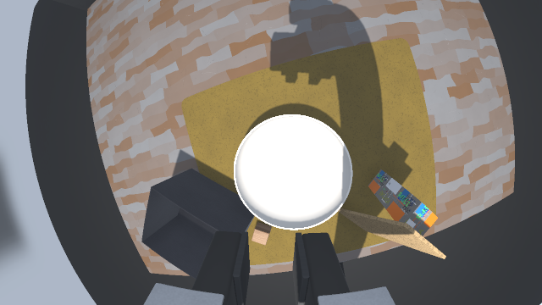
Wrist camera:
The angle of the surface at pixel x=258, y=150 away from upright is 51°.
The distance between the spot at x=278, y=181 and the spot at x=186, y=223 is 26.4 centimeters.
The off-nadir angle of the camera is 14°.
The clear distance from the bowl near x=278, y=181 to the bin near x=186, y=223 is 0.8 centimeters.
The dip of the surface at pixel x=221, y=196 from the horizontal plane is 90°.
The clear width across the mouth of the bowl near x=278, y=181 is 20.7 centimeters.
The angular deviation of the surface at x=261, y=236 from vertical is 89°.
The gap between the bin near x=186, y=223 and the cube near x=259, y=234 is 1.3 centimeters.
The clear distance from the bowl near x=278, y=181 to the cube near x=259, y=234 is 4.2 centimeters.
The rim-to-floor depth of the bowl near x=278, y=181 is 5.3 centimeters.
